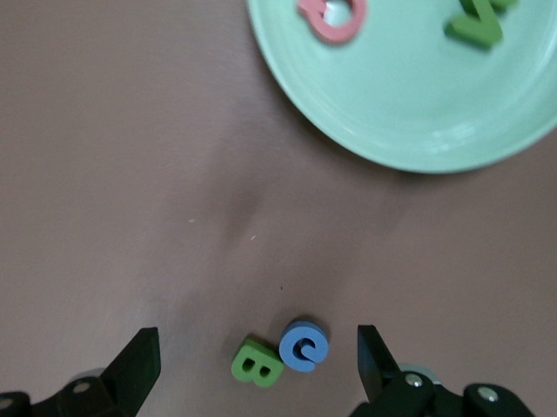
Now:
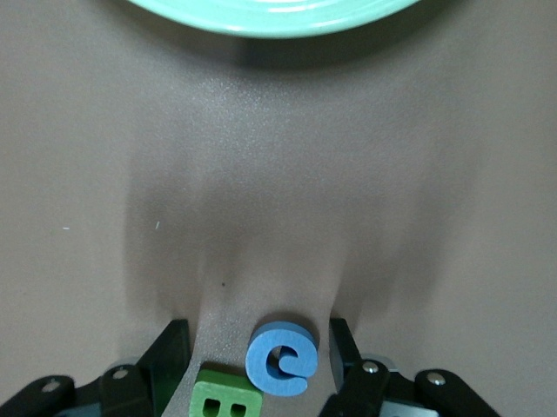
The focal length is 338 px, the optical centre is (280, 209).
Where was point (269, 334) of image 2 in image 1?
[301, 328]
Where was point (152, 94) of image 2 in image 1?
[280, 154]
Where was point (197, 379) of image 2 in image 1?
[244, 343]
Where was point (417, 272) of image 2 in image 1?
[405, 316]
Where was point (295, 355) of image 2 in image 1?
[313, 347]
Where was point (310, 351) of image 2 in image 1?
[323, 346]
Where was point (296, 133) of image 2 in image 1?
[362, 208]
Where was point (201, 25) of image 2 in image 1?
[339, 142]
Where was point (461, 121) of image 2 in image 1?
[464, 233]
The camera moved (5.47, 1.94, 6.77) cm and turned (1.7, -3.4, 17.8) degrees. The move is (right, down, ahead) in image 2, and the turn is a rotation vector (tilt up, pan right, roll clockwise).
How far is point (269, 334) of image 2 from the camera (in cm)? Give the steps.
In image 1: (301, 328)
Lens distortion: small
Without the rotation = (301, 328) rotated by (-1.7, 3.4, -17.8) degrees = (359, 325)
Disparity in x = 359 - 269 = 90 px
Pixels from centre = 359 - 280 = 79 px
Depth = (focal length * move right - pixels from centre * move ahead) / disparity = (338 * 5.47 - 79 * 6.77) / 90 = (1848.86 - 534.83) / 90 = 1314.03 / 90 = 14.6 cm
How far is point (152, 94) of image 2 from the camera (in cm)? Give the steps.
In image 1: (280, 154)
Lens distortion: small
Without the rotation = (280, 154) rotated by (-1.7, 3.4, -17.8) degrees = (284, 164)
Disparity in x = 284 - 152 = 132 px
Pixels from centre = 284 - 280 = 4 px
Depth = (focal length * move right - pixels from centre * move ahead) / disparity = (338 * 5.47 - 4 * 6.77) / 132 = (1848.86 - 27.08) / 132 = 1821.78 / 132 = 13.8 cm
